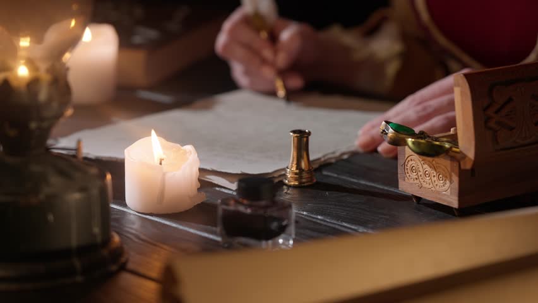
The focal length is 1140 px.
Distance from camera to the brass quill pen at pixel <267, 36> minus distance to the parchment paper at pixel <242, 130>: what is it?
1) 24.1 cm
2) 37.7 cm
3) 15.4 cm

1

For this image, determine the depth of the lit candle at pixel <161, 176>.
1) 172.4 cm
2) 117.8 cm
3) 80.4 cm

3

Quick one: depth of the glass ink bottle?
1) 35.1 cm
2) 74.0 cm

2

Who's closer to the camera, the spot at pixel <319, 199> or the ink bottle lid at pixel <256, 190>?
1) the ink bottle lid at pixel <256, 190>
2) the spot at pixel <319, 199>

1

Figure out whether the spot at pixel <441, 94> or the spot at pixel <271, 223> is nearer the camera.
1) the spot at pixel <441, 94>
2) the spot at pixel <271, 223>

2

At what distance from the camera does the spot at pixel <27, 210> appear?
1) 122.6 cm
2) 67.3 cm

2

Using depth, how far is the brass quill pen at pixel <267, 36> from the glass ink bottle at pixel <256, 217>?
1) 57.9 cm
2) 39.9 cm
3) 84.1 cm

1

